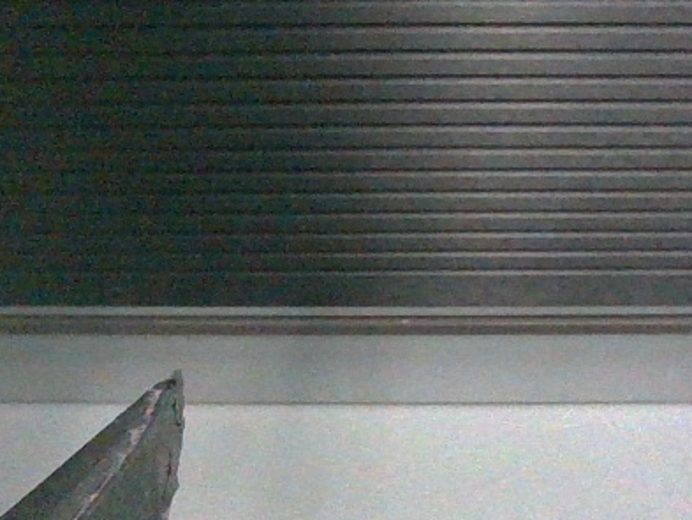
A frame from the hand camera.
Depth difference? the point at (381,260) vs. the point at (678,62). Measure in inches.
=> Relative to the point at (678,62), the point at (381,260) is further back by 5.2 inches.
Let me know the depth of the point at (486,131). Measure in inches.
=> The point at (486,131) appears at a camera distance of 25.0 inches.
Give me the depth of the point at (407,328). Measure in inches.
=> The range from the camera to the point at (407,328) is 30.0 inches.
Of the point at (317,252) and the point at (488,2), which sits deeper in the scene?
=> Of the point at (317,252) and the point at (488,2), the one farther from the camera is the point at (317,252).
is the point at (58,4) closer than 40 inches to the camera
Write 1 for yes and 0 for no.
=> 1
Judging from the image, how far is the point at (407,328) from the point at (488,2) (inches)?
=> The distance separating the point at (407,328) and the point at (488,2) is roughly 13.7 inches.
